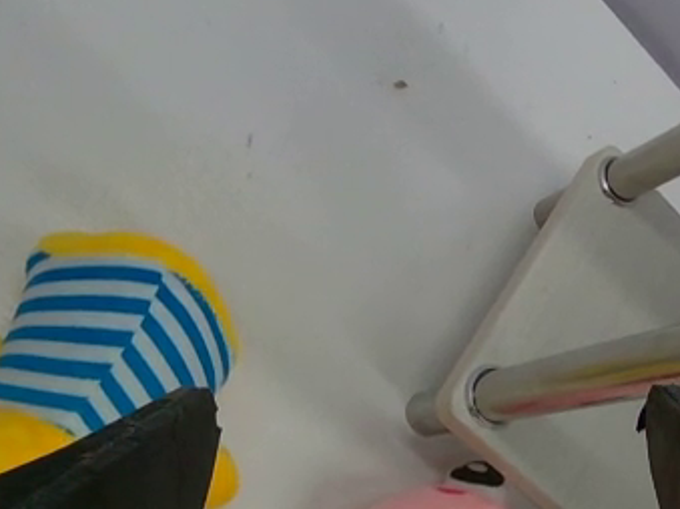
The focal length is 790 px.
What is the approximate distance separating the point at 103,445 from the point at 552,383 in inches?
9.08

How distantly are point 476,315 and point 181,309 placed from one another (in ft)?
0.666

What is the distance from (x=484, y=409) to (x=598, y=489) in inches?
3.16

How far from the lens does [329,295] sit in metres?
0.419

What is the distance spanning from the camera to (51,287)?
0.308 meters

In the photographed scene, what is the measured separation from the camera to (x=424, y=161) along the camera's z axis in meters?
0.467

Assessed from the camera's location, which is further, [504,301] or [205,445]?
[504,301]

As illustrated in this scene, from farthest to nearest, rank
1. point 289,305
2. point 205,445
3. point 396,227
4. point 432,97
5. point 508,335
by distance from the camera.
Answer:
point 432,97
point 396,227
point 289,305
point 508,335
point 205,445

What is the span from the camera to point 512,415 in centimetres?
34.2

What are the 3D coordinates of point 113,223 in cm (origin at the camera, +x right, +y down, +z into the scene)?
(-10.4, -1.4, 38.7)

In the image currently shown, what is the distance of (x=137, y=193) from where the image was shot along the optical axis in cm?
39.6

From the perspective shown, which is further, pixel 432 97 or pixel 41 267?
pixel 432 97

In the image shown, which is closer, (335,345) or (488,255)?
(335,345)

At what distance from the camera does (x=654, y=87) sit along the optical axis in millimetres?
568

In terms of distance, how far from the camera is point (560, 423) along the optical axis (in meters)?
0.375

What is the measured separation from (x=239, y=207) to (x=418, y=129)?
0.123 meters

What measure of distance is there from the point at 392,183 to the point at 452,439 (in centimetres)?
14.9

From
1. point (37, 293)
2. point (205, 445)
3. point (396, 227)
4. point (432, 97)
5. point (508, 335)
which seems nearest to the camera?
point (205, 445)

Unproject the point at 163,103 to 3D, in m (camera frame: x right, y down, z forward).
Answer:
(-0.086, -0.074, 0.414)

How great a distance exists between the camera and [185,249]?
39.6 cm

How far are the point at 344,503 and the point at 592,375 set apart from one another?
158 millimetres

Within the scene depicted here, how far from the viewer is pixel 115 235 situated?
12.64 inches

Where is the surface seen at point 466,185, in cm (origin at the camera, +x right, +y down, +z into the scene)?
(7.7, -4.2, 47.4)
